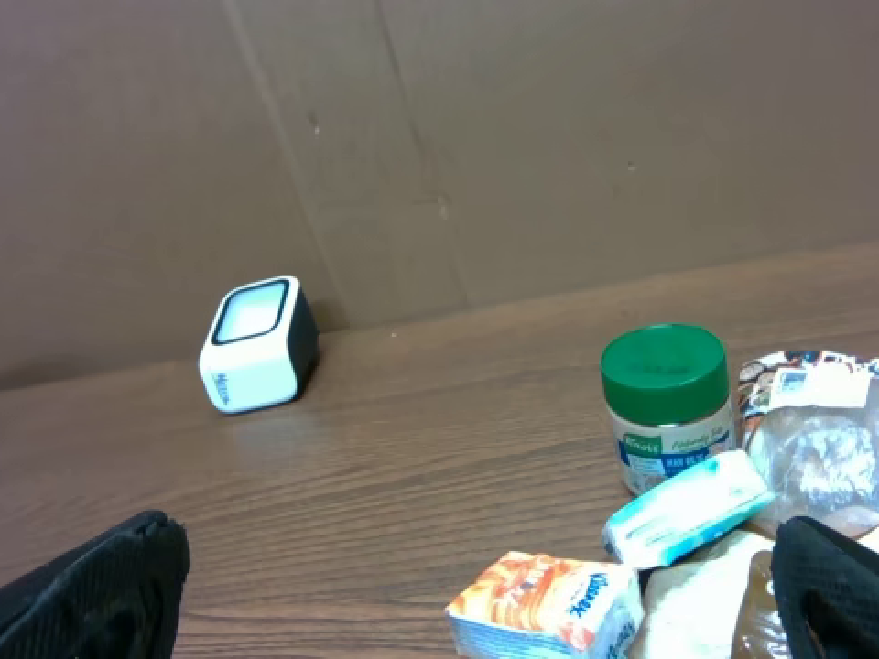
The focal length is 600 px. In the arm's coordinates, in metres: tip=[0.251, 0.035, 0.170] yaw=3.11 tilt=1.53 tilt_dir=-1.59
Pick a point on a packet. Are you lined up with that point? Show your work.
Packet: at (546, 606)
Spot straight below the gripper: below the image
Offset right in the image ≈ -0.013 m
Offset up in the image ≈ 0.096 m
Image right, in the arm's axes = (cos(yaw), sin(yaw)) = (cos(3.11), sin(3.11)) = (-1.000, 0.032)
Image up, in the arm's axes = (-sin(yaw), cos(yaw)) = (-0.032, -1.000)
Move = offset right · image right + offset up · image up = -0.013 · (-1.000, 0.032) + 0.096 · (-0.032, -1.000) = (0.010, -0.096) m
Target = tip + move = (0.251, 0.035) + (0.010, -0.096) = (0.261, -0.061) m
Length of the move = √(0.010² + (-0.096)²) = 0.097 m
Lined up (within 0.02 m)? 0.097 ≥ 0.02, so no
